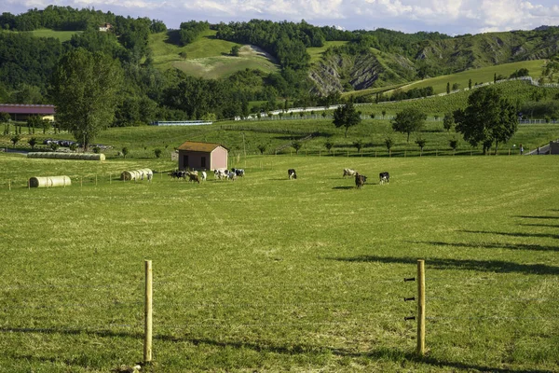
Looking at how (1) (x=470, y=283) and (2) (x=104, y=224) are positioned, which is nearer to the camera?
(1) (x=470, y=283)

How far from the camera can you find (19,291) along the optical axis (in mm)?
17828

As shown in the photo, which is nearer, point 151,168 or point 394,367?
point 394,367

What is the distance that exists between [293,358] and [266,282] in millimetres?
6582

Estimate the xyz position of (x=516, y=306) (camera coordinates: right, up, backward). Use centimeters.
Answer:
(629, -318, -1641)

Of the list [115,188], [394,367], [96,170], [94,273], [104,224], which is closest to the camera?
[394,367]

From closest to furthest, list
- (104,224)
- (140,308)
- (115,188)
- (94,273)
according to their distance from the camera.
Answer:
(140,308) → (94,273) → (104,224) → (115,188)

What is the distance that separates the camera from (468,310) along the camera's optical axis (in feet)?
52.5

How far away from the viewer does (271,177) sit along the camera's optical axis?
59.7m

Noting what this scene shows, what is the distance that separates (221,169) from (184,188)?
40.2 ft

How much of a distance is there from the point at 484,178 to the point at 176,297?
1783 inches

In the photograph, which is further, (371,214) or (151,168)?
(151,168)

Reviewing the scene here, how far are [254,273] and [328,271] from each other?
2.43 m

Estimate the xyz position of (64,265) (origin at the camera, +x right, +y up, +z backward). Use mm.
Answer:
(-7417, -2719, -21359)

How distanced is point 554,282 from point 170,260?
41.9 ft

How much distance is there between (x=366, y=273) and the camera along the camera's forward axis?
2019 centimetres

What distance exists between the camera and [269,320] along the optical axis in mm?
15188

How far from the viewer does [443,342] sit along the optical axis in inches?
536

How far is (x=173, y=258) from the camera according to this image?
74.2 ft

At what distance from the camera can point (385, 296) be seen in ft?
57.3

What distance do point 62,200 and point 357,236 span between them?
876 inches

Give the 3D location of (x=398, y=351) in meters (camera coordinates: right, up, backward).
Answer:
(2.49, -3.45, -12.97)

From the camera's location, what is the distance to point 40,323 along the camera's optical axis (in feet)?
48.9
